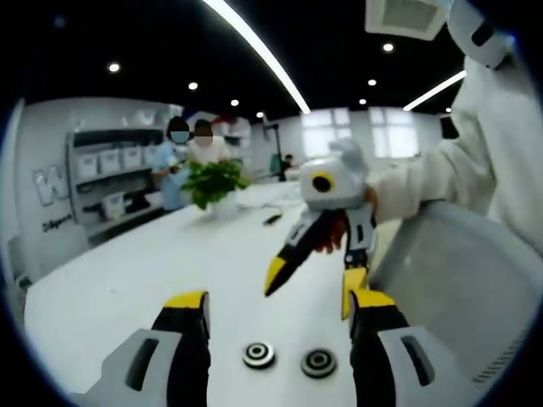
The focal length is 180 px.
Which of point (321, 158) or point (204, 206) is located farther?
point (204, 206)

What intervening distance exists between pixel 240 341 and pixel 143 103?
338.8 cm

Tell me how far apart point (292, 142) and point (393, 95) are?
335.7 cm

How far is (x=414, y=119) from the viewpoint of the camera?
11.780ft

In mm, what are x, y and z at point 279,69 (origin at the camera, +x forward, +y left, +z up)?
(2339, -69, 2303)

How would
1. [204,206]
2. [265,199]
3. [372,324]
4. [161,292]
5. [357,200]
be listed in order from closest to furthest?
[372,324] < [357,200] < [161,292] < [204,206] < [265,199]

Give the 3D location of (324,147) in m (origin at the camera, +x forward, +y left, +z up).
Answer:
(4.746, -1.382, 1.747)

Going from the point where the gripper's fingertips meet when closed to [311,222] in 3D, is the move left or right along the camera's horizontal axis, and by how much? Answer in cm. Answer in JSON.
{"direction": "right", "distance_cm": 4.2}

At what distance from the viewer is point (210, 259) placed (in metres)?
0.483

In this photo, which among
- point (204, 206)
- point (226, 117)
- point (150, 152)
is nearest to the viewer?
point (204, 206)

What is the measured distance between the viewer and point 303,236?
0.214m

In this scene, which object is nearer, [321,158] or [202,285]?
[321,158]

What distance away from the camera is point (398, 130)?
12.783ft

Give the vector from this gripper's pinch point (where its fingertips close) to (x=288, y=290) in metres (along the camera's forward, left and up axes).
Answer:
(0.210, -0.023, -0.099)

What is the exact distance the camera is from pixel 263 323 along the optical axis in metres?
0.248

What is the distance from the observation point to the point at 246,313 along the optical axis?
0.273 metres

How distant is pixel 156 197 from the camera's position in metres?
2.249

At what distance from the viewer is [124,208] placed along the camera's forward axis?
1685 mm

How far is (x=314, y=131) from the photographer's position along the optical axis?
4781 mm

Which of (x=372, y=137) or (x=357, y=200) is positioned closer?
(x=357, y=200)

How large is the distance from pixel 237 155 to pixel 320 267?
4374mm

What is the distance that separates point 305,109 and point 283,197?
441.2 cm

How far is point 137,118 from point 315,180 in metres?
2.564

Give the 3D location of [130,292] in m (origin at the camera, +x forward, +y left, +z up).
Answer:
(0.310, 0.368, -0.210)

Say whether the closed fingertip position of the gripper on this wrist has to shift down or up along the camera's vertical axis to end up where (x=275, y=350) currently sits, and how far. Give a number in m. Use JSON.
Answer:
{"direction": "down", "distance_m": 0.136}

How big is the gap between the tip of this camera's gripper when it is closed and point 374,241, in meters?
0.132

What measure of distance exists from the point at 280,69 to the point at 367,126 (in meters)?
3.153
